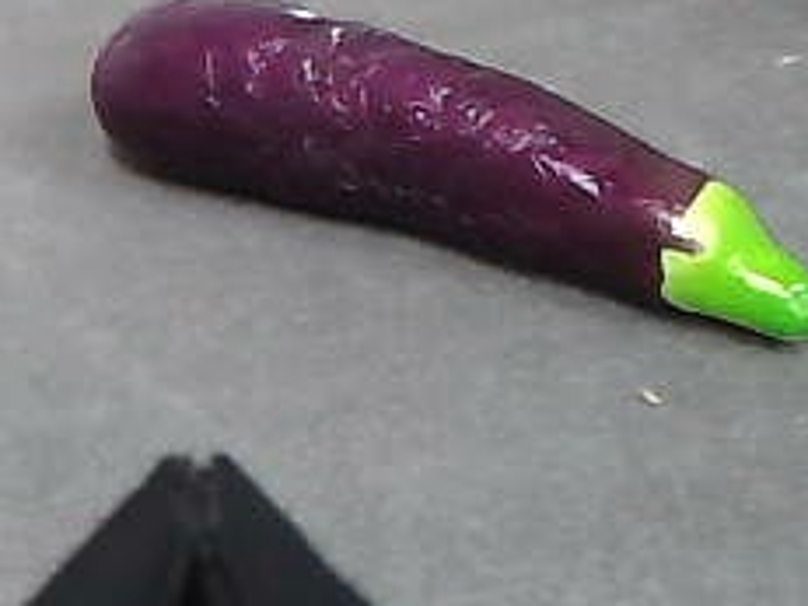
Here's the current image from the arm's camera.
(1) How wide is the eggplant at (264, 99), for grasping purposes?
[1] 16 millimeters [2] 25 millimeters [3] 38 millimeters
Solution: 3
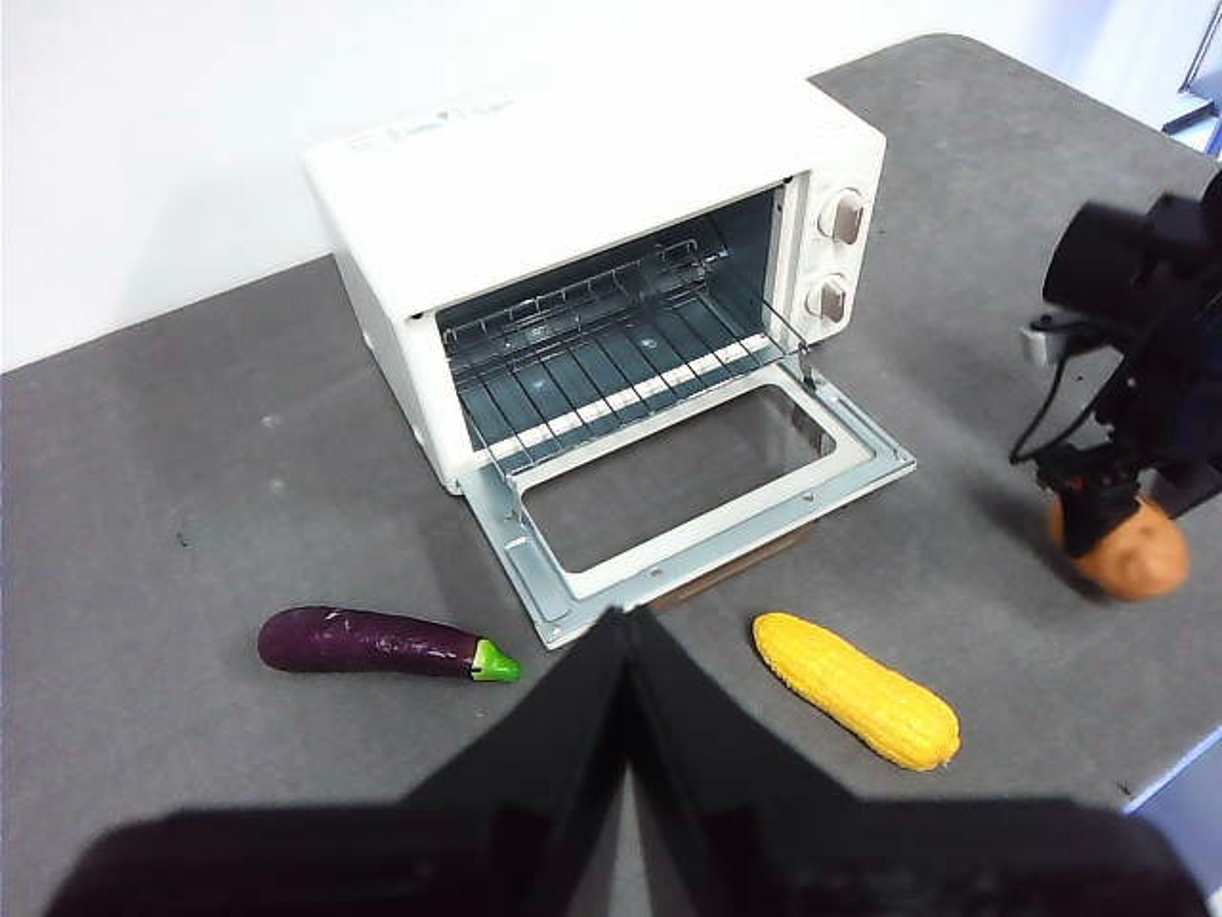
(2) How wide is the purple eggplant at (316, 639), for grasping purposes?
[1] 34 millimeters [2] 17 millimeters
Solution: 1
